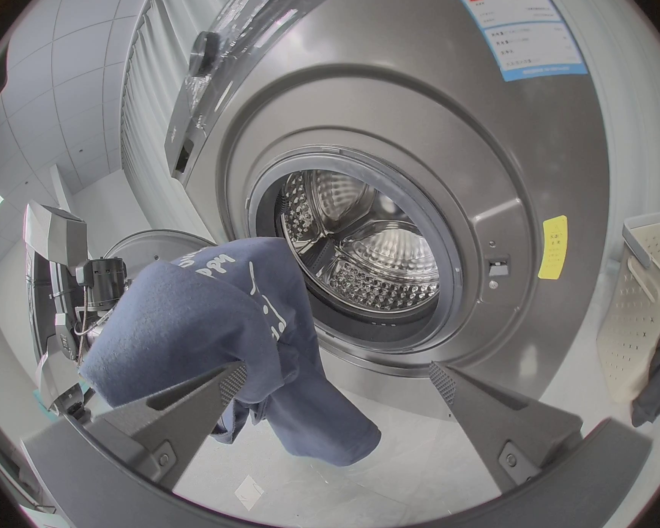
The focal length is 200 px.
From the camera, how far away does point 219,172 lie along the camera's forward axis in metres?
0.26

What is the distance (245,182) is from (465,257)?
0.930 feet

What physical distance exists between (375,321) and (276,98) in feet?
1.20

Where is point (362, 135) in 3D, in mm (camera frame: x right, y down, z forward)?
(26, -106, 144)

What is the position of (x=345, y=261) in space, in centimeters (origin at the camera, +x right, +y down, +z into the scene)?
(4.9, -0.7, 63.5)

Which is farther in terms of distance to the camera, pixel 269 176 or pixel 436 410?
pixel 436 410

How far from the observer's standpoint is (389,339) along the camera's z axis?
0.956ft

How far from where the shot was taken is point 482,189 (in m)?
0.12

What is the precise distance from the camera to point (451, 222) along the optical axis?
0.14 metres

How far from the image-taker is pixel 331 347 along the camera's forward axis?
411mm

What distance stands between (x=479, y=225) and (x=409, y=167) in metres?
0.07

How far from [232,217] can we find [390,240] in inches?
15.44

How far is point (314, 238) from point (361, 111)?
50.1cm

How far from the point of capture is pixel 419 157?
0.431ft

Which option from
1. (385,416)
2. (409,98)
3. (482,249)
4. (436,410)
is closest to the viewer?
(409,98)

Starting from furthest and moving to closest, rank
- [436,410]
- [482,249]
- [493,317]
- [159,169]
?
[159,169], [436,410], [493,317], [482,249]

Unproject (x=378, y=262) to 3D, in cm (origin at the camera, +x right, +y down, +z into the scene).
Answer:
(14.2, -0.3, 57.0)

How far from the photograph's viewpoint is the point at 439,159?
123 millimetres

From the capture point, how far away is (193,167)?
11.27 inches

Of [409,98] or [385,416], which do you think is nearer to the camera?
[409,98]

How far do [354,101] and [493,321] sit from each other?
0.805 ft

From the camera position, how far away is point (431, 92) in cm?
9.5

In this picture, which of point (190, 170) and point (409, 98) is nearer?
point (409, 98)
